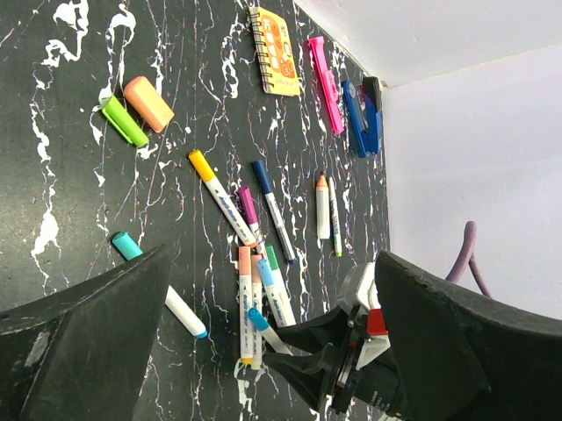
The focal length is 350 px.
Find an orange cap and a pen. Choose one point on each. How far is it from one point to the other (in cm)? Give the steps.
Orange cap: at (244, 263), depth: about 36.6 cm
Pen: at (258, 166), depth: about 40.0 cm
Difference across the image: about 10.9 cm
Depth difference = 40.0 - 36.6 = 3.4 cm
Total distance = sqrt(difference across the image^2 + depth difference^2) = sqrt(10.9^2 + 3.4^2) = 11.4 cm
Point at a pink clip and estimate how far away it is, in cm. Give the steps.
Pixel: (317, 43)
Opposite edges: (315, 38), (342, 132)
Apparent span = sqrt((342 - 315)^2 + (132 - 38)^2) = 98 px
Physical span: about 15.8 cm
Distance from the camera = focal length * physical span / apparent span = 350 * 15.8 / 98 = 56.4 cm
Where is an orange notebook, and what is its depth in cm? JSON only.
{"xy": [279, 76], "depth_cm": 44.5}
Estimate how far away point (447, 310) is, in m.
0.086
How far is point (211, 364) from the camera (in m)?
0.327
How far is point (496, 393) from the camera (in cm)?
6.7
